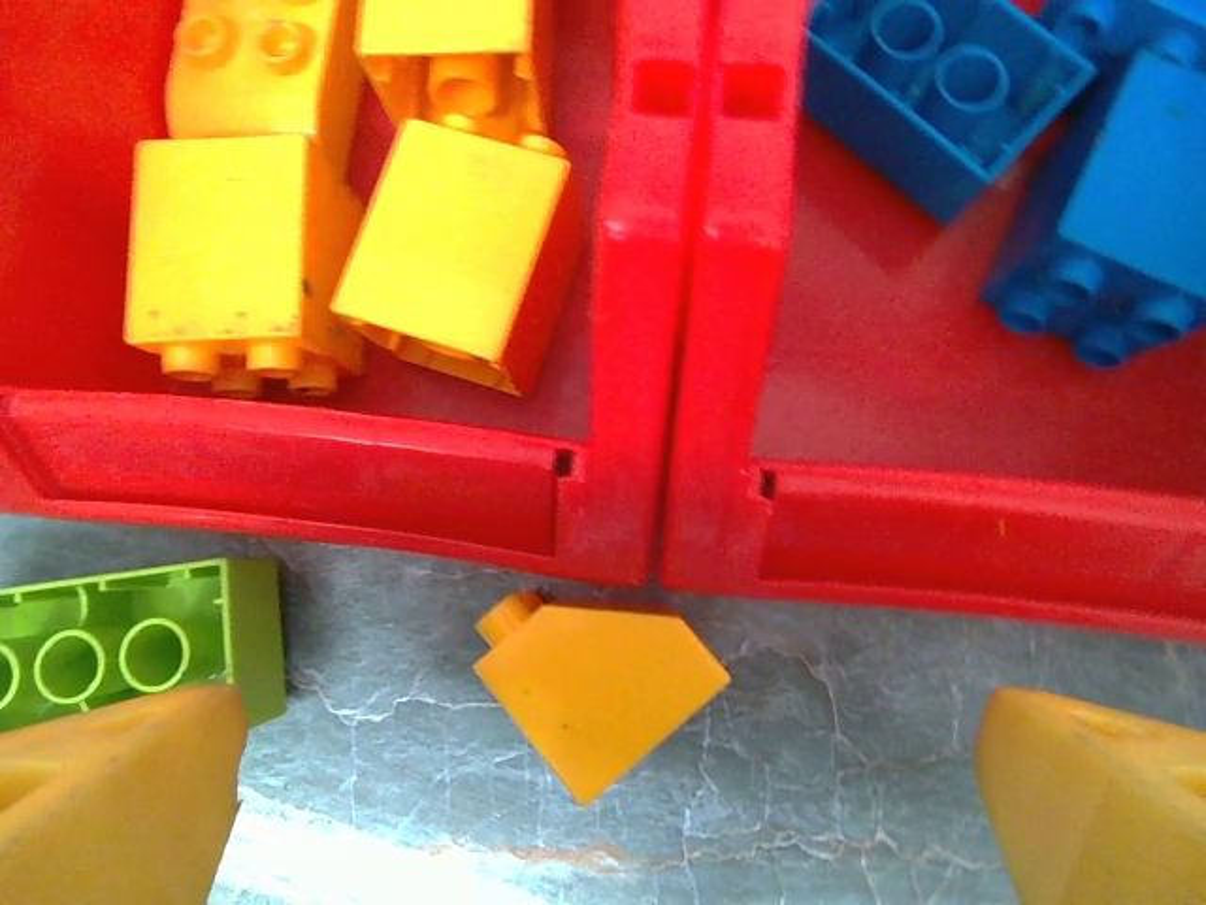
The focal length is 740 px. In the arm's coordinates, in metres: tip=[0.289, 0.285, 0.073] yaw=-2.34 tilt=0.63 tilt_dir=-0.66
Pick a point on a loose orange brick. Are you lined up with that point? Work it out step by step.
Loose orange brick: at (600, 689)
Going straight down, the gripper lands at: (625, 693)
Gap right in the image ≈ -0.005 m
Gap up in the image ≈ 0.001 m
Image right, in the arm's axes = (cos(yaw), sin(yaw)) = (cos(-2.34), sin(-2.34)) = (-0.696, -0.718)
Image up, in the arm's axes = (-sin(yaw), cos(yaw)) = (0.718, -0.696)
Move = gap right × image right + gap up × image up = -0.005 × (-0.696, -0.718) + 0.001 × (0.718, -0.696) = (0.004, 0.003) m
Target = tip + move = (0.289, 0.285) + (0.004, 0.003) = (0.293, 0.288) m
Distance to move = √(0.004² + 0.003²) = 0.005 m
Lined up (within 0.02 m)? 0.005 < 0.02, so yes
